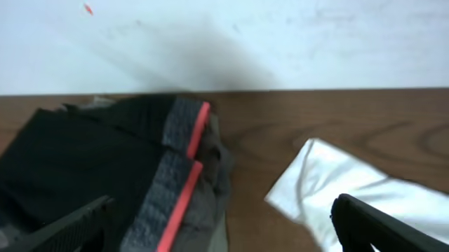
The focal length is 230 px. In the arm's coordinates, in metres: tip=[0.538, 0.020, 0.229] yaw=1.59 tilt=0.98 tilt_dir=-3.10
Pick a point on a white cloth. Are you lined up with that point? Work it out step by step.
White cloth: at (326, 173)
Where the gripper would land, going straight down: (230, 240)
Offset right in the picture ≈ 0.142 m
Offset up in the picture ≈ 0.088 m
Picture right, in the arm's axes = (cos(yaw), sin(yaw)) = (cos(1.59), sin(1.59)) = (-0.019, 1.000)
Picture up, in the arm's axes = (-sin(yaw), cos(yaw)) = (-1.000, -0.019)
Move = offset right × picture right + offset up × picture up = 0.142 × (-0.019, 1.000) + 0.088 × (-1.000, -0.019) = (-0.091, 0.140) m
Goal = tip + move = (0.538, 0.020) + (-0.091, 0.140) = (0.447, 0.160) m
Length of the move = √((-0.091)² + 0.140²) = 0.167 m
Lined up (within 0.02 m)? 0.167 ≥ 0.02, so no
